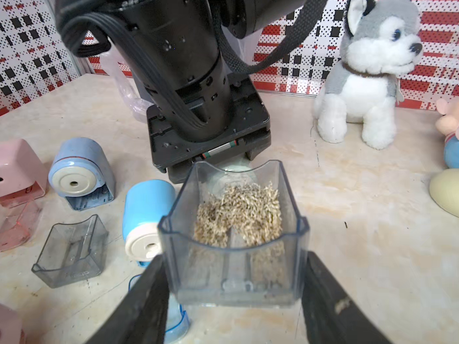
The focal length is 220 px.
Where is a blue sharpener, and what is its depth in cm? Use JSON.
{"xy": [82, 180], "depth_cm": 29.2}
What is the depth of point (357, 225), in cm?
29.9
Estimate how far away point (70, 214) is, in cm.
33.0
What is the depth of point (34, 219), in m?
0.325
